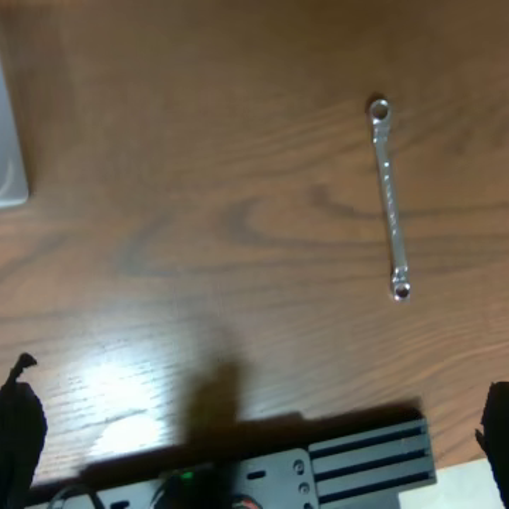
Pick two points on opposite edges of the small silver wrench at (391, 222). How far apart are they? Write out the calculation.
Real span: about 16.9 cm
Edges: (378, 99), (400, 300)
Apparent span = sqrt((400 - 378)^2 + (300 - 99)^2) = 202 px
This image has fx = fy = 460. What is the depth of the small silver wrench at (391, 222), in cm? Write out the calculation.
Distance = focal length * real span / apparent span = 460 * 16.9 / 202 = 38.5 cm
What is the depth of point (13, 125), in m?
0.36
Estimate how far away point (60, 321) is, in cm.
37.7
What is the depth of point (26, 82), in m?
0.36
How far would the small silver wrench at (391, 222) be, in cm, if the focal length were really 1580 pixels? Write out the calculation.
Distance = focal length * real span / apparent span = 1580 * 16.9 / 202 = 132.2 cm
